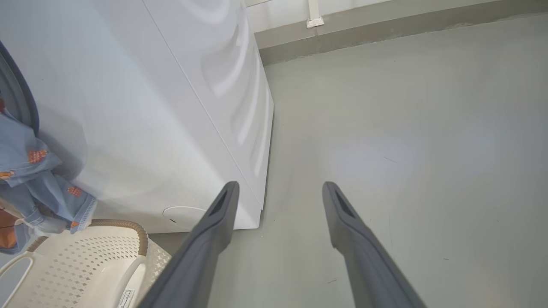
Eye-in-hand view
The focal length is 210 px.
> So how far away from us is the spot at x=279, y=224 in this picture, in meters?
0.419
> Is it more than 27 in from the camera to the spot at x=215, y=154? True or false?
False.
